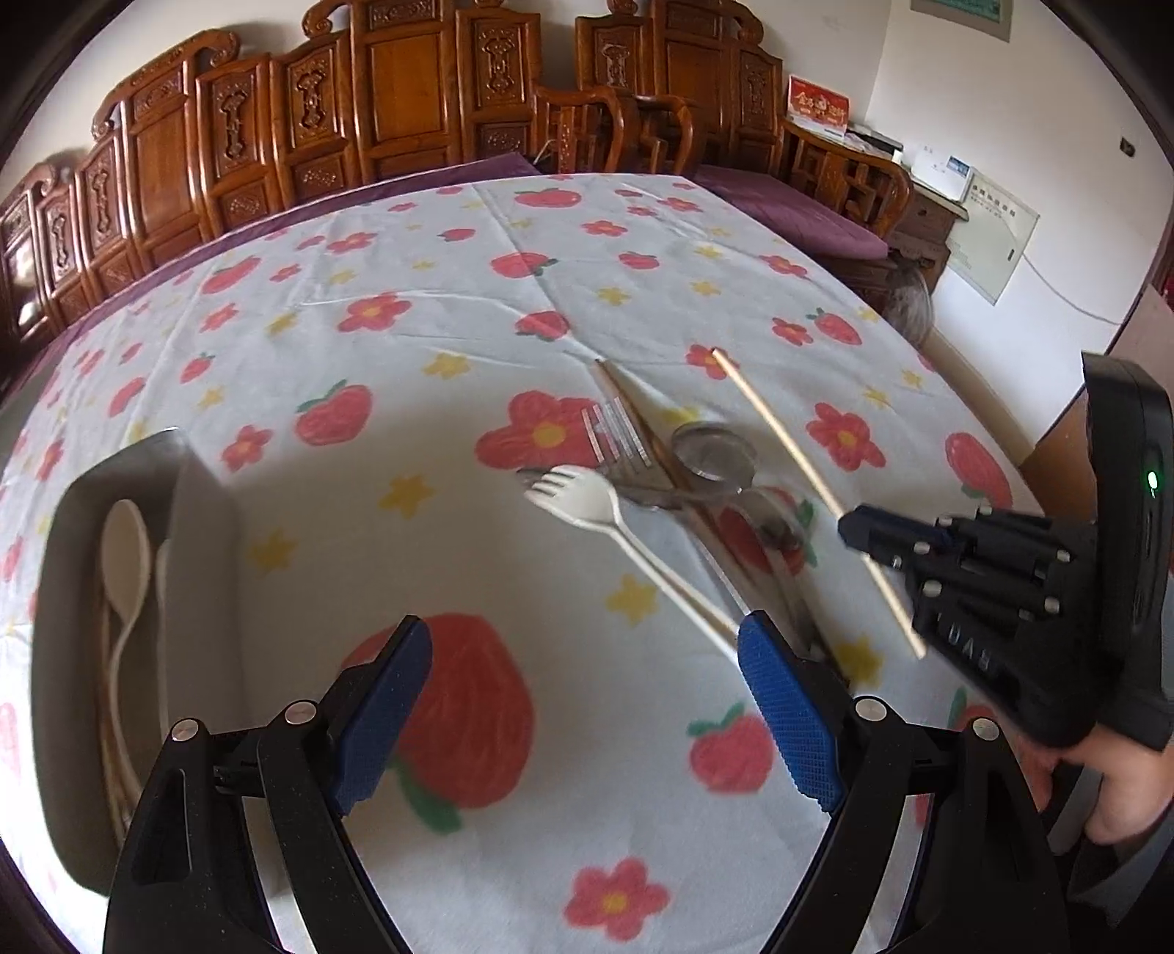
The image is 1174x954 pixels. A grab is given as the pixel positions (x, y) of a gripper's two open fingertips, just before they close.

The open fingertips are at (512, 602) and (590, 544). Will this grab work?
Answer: No

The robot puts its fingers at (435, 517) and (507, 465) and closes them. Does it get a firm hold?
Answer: No

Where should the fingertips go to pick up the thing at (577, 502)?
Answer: [[526, 550], [619, 475]]

